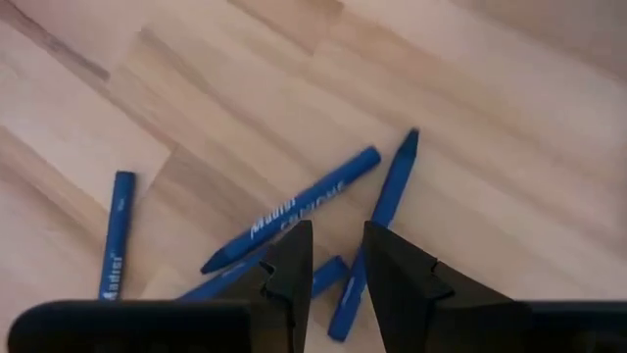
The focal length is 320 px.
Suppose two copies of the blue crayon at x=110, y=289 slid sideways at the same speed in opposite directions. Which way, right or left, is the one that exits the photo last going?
right
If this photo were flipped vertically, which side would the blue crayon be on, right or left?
left
